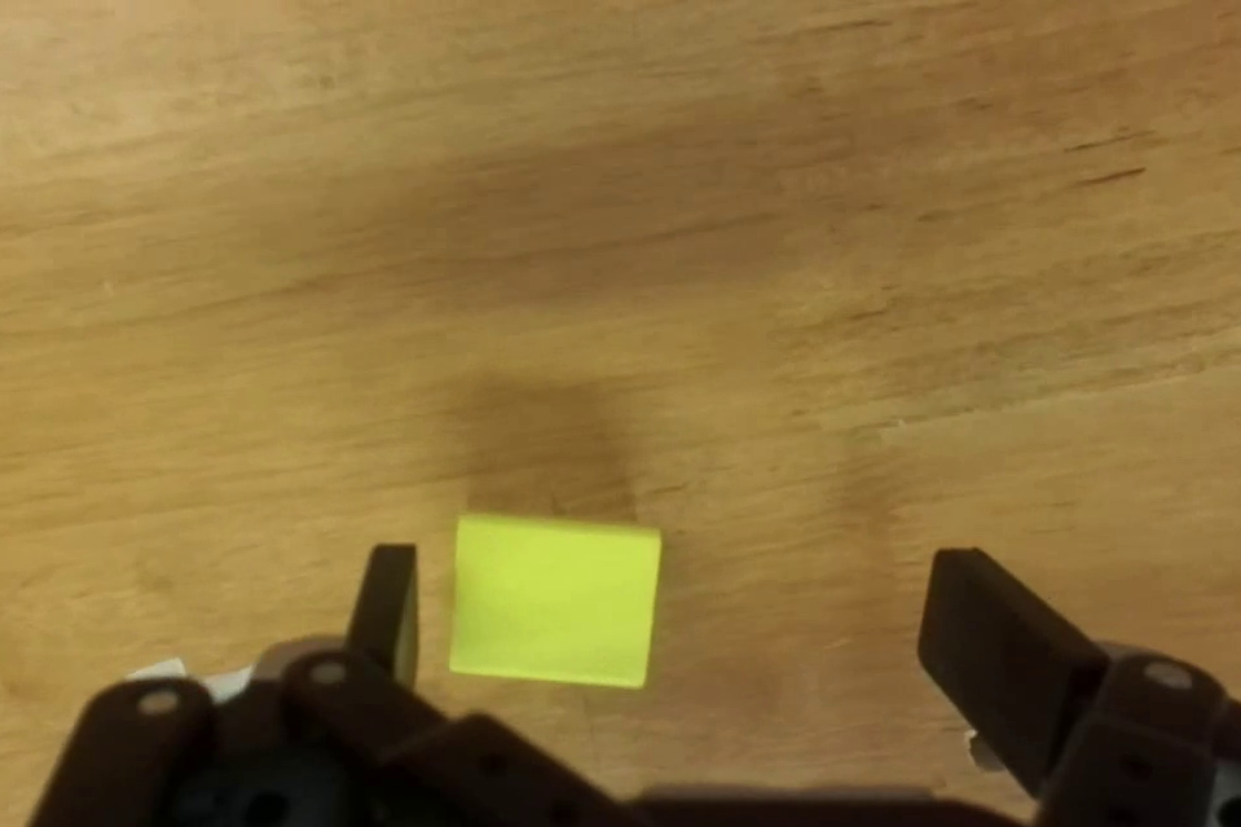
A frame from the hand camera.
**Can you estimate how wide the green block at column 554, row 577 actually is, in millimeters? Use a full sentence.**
The width across the green block at column 554, row 577 works out to 33 mm.

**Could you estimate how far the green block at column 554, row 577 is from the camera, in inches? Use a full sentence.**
Measured from the camera, the green block at column 554, row 577 is 6.2 in away.

